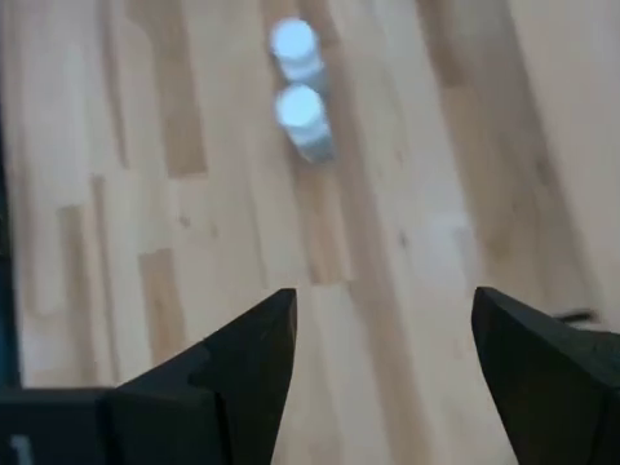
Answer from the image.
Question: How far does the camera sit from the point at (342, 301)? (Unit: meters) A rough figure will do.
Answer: The picture puts the point at (342, 301) at a depth of 0.43 metres.

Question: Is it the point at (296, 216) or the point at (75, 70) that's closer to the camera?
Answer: Out of the point at (296, 216) and the point at (75, 70), closest to the camera is the point at (296, 216).

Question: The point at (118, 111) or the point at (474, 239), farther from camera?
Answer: Comparing how far the point at (118, 111) and the point at (474, 239) are from the camera, the farther is the point at (118, 111).

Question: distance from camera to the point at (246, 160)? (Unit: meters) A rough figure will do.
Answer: Measured from the camera, the point at (246, 160) is 0.47 metres away.

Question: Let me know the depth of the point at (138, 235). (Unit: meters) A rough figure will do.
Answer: The point at (138, 235) sits 0.47 metres from the camera.

